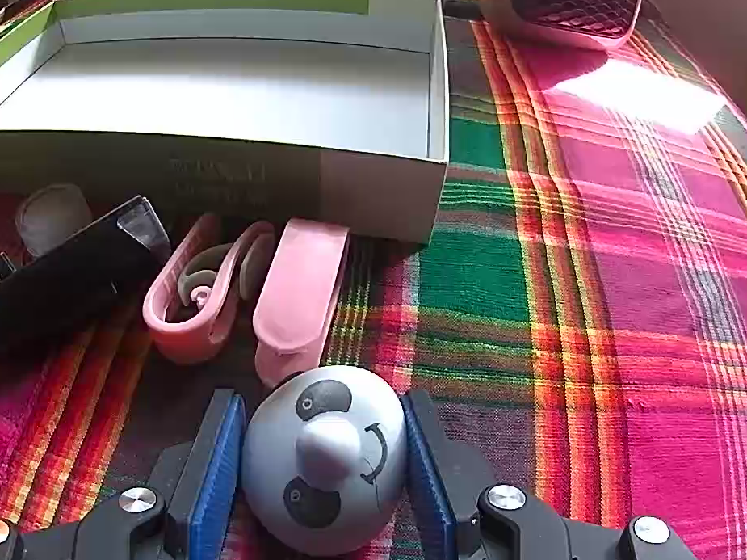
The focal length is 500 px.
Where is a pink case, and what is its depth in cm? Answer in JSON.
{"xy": [299, 296], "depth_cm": 12.3}
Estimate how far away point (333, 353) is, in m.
0.139
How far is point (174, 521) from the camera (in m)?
0.071
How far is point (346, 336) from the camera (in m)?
0.143
